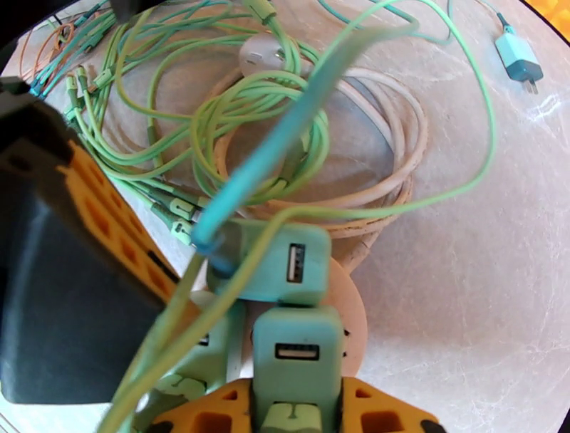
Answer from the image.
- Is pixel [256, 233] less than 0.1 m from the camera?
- Yes.
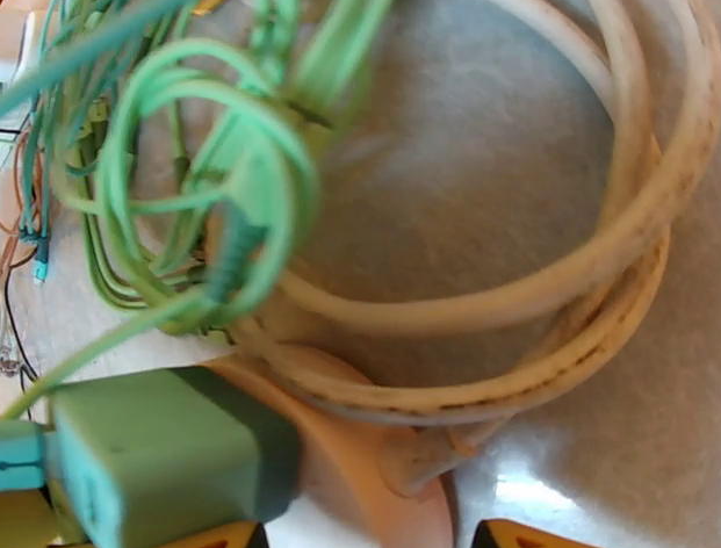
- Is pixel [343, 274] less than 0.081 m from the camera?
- No.
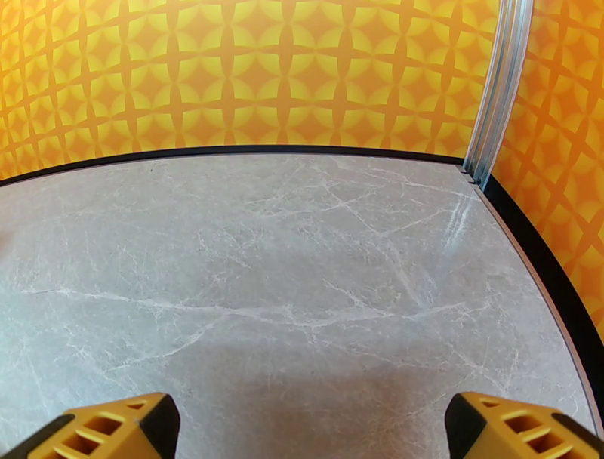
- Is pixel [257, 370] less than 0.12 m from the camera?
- No.
